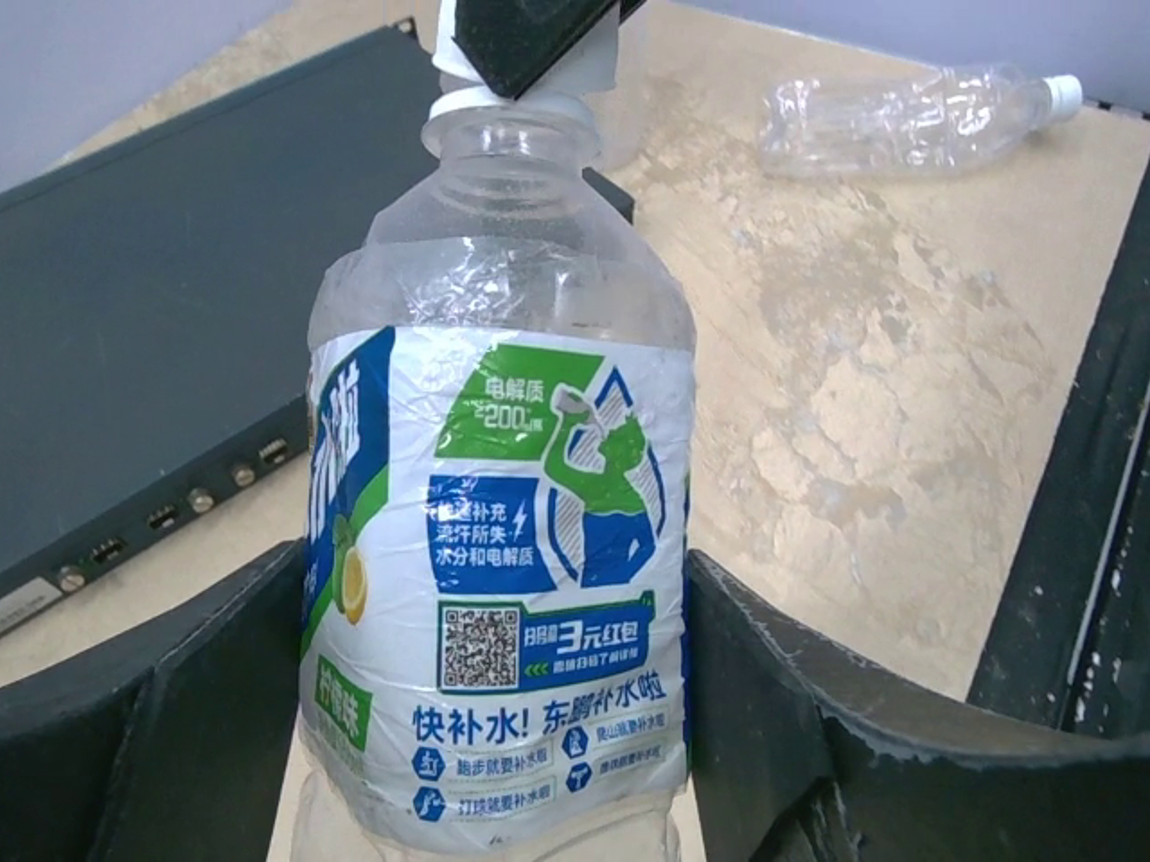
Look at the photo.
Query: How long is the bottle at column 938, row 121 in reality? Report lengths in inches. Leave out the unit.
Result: 8.2
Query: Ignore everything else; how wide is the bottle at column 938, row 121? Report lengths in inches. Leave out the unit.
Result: 2.5
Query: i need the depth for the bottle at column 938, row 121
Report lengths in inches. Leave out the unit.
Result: 20.0
